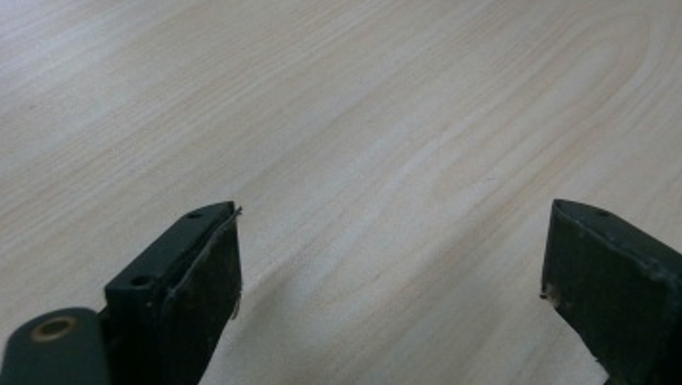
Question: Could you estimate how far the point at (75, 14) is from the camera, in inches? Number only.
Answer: 6.7

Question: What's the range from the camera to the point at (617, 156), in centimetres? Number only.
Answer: 13.7

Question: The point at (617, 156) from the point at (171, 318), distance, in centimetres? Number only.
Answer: 14.4

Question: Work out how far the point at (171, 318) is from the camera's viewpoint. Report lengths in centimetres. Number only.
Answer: 6.6

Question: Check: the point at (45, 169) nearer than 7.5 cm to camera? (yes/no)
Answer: No

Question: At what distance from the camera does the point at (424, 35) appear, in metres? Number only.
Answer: 0.163

